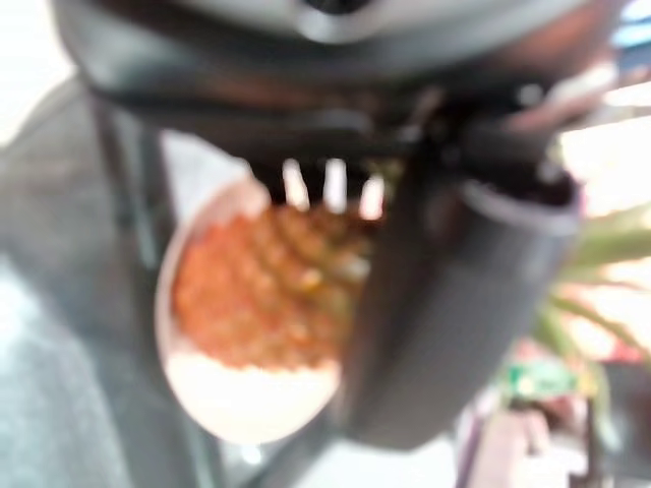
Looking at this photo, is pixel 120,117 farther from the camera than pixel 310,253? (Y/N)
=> Y.
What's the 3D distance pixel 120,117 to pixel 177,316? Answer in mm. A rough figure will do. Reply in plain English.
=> Roughly 122 mm in a straight line.
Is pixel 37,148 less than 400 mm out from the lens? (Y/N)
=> Y.
